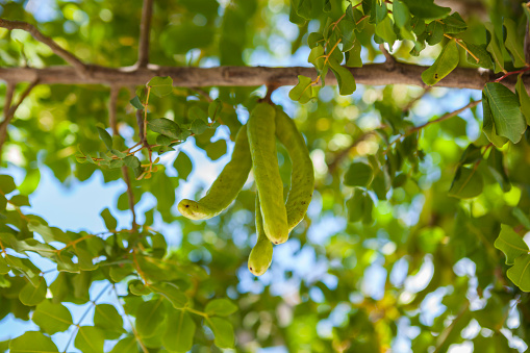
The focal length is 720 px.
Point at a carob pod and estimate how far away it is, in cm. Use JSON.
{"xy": [268, 172], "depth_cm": 59.1}
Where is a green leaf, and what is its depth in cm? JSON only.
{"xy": [504, 111], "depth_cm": 58.3}
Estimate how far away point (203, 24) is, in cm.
92.6
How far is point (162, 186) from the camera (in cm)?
87.1
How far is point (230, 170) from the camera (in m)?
0.645
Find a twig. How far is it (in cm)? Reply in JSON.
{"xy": [115, 132], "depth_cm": 78.4}
